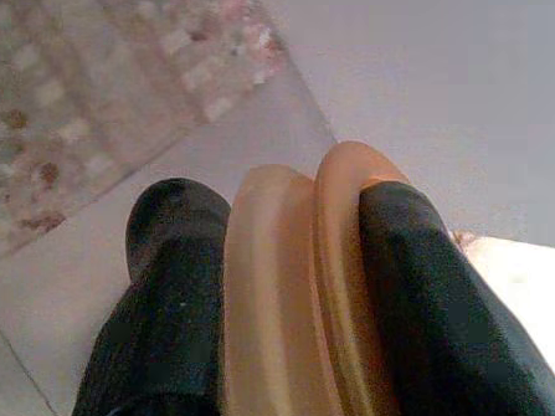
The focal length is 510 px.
Is it the case that the spot at (279, 13) is closer to the camera than the orange lidded container at (298, 294)? Reply YES or NO.
NO.
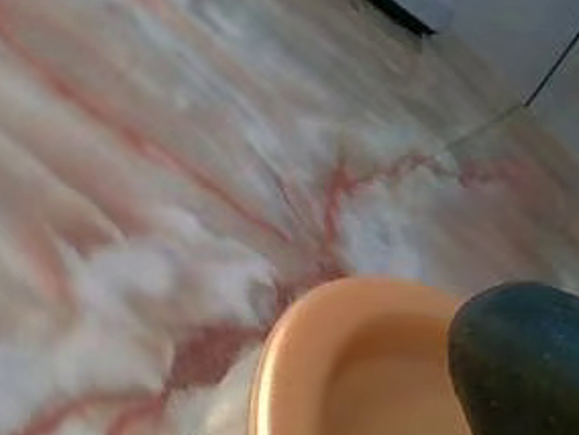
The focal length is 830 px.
Is it the case that the spot at (565, 227) is closer to the camera than the spot at (253, 227)? Reply YES or NO.
NO.
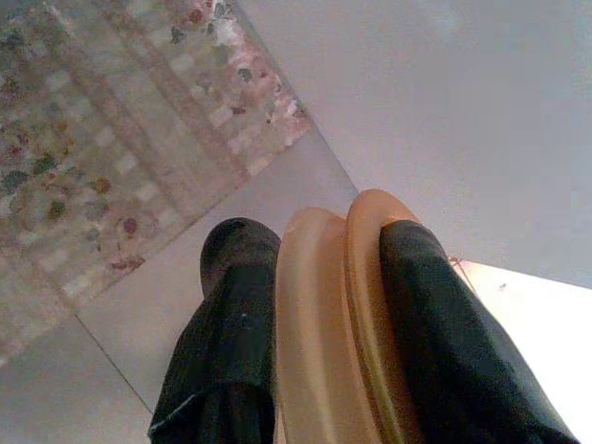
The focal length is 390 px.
Is it the case that the amber plastic lid at (334, 319) is closer to the camera than the spot at (8, 73)? Reply YES or NO.
YES.
